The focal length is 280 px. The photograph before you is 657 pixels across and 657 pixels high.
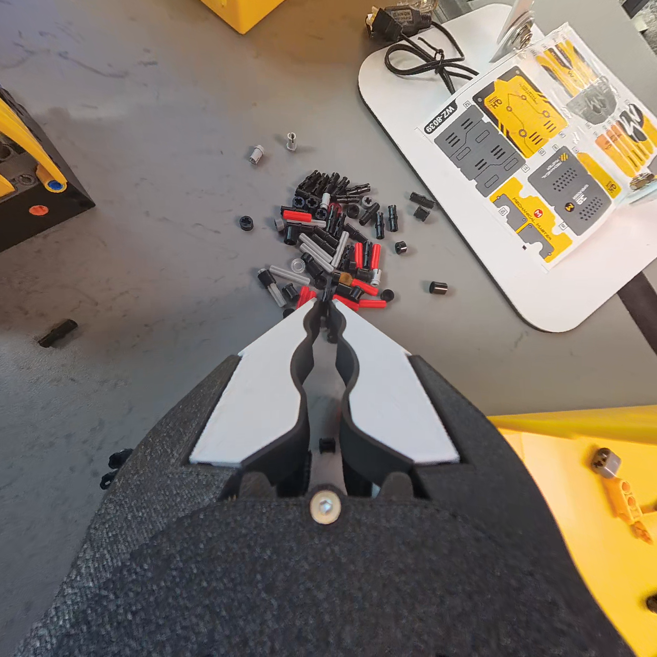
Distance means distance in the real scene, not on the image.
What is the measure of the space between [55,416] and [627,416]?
0.748 feet

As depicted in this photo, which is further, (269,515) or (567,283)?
(567,283)

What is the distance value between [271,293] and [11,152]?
0.122m

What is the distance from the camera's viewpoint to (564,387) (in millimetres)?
174

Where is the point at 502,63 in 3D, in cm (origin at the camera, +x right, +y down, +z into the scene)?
(12.0, -18.3, 19.0)

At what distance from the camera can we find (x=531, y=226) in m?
0.181

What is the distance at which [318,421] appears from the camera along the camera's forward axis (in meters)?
0.149

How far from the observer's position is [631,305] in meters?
0.191

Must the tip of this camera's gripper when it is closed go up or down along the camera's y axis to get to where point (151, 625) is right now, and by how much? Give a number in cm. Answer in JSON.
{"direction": "down", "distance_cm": 5.6}

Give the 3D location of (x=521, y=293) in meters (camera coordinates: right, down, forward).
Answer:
(0.123, -0.022, 0.176)

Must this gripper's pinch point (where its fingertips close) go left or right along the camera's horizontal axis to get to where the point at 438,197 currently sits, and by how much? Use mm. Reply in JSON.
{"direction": "right", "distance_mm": 71}

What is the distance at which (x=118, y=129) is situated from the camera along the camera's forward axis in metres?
0.159

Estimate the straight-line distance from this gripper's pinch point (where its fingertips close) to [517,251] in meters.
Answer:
0.132

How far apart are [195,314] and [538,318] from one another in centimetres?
20.7

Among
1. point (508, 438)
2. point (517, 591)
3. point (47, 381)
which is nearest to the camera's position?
point (517, 591)

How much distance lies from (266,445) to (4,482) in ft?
0.488

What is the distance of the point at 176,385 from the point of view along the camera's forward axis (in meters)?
0.141

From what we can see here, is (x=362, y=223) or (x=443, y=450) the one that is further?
(x=362, y=223)

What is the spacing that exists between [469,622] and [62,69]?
0.285 meters

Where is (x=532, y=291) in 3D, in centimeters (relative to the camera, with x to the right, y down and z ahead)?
(13.1, -2.4, 17.7)

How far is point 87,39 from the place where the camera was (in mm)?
164

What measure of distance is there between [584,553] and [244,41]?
1.216 ft

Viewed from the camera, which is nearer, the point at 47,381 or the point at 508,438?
the point at 47,381

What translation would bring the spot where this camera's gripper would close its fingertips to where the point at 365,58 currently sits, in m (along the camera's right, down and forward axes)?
(0.026, -0.174, 0.040)

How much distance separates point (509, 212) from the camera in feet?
0.596

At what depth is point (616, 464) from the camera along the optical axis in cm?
15.8

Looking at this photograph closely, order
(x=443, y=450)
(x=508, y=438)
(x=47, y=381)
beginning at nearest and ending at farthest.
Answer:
(x=443, y=450) → (x=47, y=381) → (x=508, y=438)
